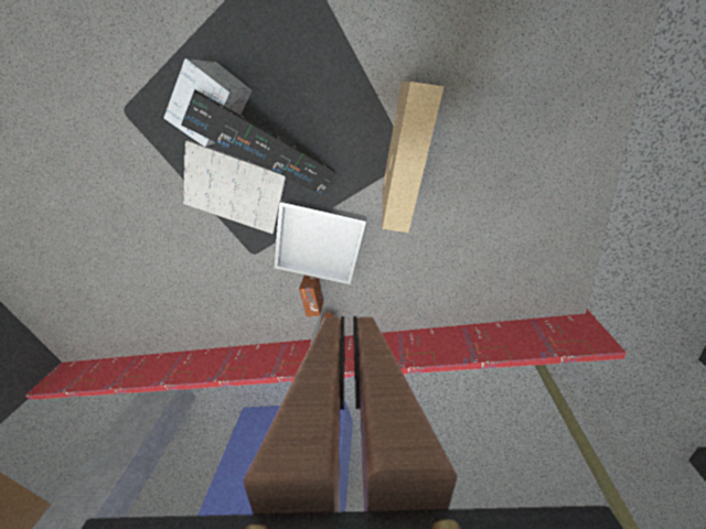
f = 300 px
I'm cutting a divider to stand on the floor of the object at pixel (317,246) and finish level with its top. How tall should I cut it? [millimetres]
24 millimeters
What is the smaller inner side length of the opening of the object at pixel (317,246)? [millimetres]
144 millimeters
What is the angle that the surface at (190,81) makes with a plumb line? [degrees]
90°
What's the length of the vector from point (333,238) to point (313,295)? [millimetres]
135 millimeters
